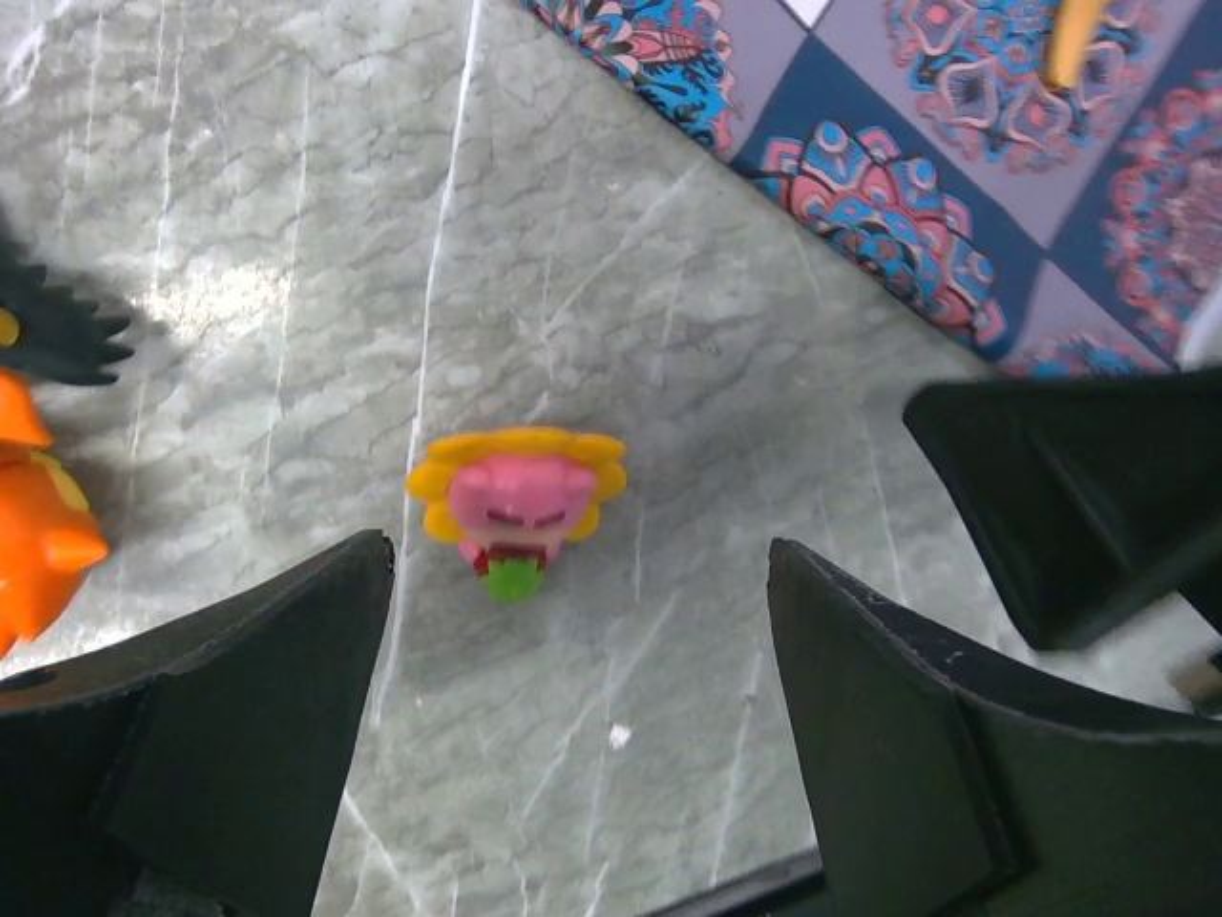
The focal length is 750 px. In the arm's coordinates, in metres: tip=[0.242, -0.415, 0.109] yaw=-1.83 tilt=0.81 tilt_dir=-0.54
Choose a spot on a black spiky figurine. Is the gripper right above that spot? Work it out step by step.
Black spiky figurine: pixel (58, 335)
Going straight down, the gripper lands at: (542, 518)
Offset right in the picture: about -0.112 m
Offset up in the picture: about 0.044 m
Picture right, in the arm's axes = (cos(yaw), sin(yaw)) = (cos(-1.83), sin(-1.83)) = (-0.256, -0.967)
Picture up, in the arm's axes = (-sin(yaw), cos(yaw)) = (0.967, -0.256)
Move = offset right * picture right + offset up * picture up = -0.112 * (-0.256, -0.967) + 0.044 * (0.967, -0.256) = (0.071, 0.097) m
Target = tip + move = (0.242, -0.415) + (0.071, 0.097) = (0.313, -0.318) m
Distance to move = sqrt(0.071^2 + 0.097^2) = 0.120 m
Lined up (within 0.02 m)? 0.120 >= 0.02, so no
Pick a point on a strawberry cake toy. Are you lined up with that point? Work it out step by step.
Strawberry cake toy: pixel (506, 495)
Going straight down, the gripper lands at: (542, 518)
Offset right in the picture: about -0.009 m
Offset up in the picture: about 0.006 m
Picture right, in the arm's axes = (cos(yaw), sin(yaw)) = (cos(-1.83), sin(-1.83)) = (-0.256, -0.967)
Picture up, in the arm's axes = (-sin(yaw), cos(yaw)) = (0.967, -0.256)
Move = offset right * picture right + offset up * picture up = -0.009 * (-0.256, -0.967) + 0.006 * (0.967, -0.256) = (0.008, 0.007) m
Target = tip + move = (0.242, -0.415) + (0.008, 0.007) = (0.250, -0.408) m
Distance to move = sqrt(0.008^2 + 0.007^2) = 0.011 m
Lined up (within 0.02 m)? 0.011 < 0.02, so yes
